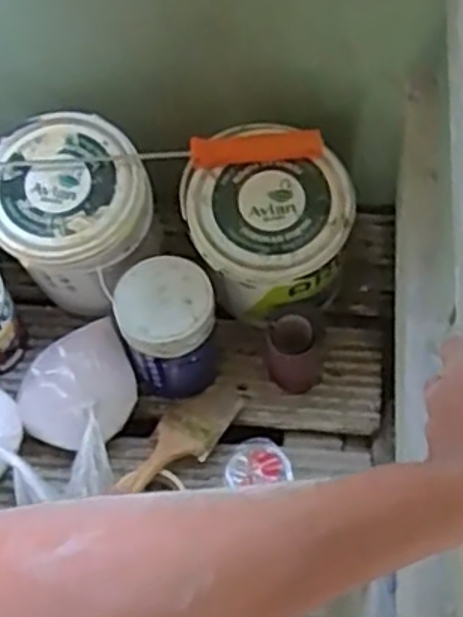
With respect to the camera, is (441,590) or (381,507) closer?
(381,507)

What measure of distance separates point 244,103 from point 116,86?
0.158 m

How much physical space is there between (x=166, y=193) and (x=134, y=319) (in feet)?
0.873

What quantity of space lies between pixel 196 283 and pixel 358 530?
614mm

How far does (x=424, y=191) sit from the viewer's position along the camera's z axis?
0.893m

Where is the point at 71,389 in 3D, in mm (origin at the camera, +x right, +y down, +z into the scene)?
(-180, 92, 977)

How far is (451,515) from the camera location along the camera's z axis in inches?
14.49

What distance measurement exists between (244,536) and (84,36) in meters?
0.801

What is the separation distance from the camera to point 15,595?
0.869 ft

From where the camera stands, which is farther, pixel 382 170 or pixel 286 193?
pixel 382 170

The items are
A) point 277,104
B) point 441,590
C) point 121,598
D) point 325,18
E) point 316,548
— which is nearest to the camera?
point 121,598

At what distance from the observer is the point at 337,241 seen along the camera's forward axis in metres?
0.926

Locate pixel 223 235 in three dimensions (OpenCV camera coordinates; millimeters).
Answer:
(-8, -78, 934)

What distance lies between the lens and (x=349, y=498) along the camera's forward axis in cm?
34.4

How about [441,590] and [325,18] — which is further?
[325,18]

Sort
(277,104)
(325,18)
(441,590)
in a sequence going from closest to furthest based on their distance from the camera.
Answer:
(441,590) → (325,18) → (277,104)

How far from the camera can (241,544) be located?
311 mm

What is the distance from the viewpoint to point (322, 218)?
36.68 inches

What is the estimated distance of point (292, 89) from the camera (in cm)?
96.5

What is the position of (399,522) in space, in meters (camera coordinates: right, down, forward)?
(0.071, 0.091, 0.354)

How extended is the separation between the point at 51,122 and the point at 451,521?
0.745 metres

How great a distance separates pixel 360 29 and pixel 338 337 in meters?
0.383

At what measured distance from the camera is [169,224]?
115.5cm
